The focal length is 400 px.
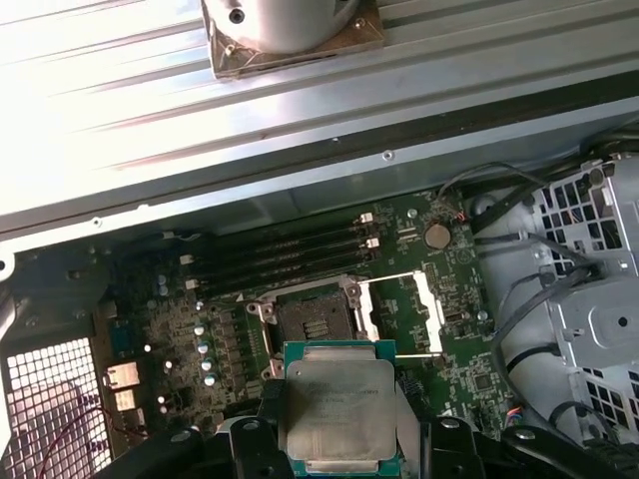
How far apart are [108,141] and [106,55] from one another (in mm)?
83

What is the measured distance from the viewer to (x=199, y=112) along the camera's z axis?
36.3 centimetres

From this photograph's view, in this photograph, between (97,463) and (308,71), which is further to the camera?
(308,71)

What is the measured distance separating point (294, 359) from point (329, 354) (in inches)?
0.60

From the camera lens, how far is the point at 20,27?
0.373 meters

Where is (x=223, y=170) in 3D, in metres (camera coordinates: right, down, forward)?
(-0.043, -0.034, 0.182)

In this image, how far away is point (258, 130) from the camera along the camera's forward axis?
1.185ft

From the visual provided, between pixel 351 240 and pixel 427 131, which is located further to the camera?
pixel 351 240

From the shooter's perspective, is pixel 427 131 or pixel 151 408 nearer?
pixel 427 131

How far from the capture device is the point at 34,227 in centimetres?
18.2

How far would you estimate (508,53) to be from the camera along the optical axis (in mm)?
358

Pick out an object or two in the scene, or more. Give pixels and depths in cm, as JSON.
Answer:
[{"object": "cpu", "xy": [338, 413], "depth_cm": 15.5}]

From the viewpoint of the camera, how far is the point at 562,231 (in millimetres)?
307

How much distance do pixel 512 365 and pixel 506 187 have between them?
0.150 m

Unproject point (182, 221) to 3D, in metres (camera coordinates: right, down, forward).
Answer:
(-0.092, -0.016, 0.269)

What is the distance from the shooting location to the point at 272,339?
321 millimetres

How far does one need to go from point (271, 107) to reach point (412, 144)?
0.706ft

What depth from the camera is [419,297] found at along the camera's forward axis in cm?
32.3
